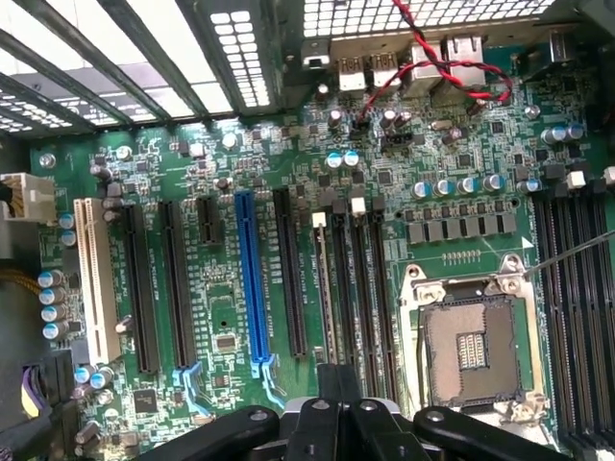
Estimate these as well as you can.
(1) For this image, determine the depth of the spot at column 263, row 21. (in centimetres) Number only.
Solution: 12.2
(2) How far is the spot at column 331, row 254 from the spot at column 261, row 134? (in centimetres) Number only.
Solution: 7.6
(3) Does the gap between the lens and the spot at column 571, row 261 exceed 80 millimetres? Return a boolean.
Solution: True
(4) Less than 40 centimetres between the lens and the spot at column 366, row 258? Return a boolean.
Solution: True
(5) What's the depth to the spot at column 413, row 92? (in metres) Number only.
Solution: 0.203
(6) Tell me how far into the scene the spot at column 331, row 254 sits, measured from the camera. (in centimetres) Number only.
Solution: 20.8
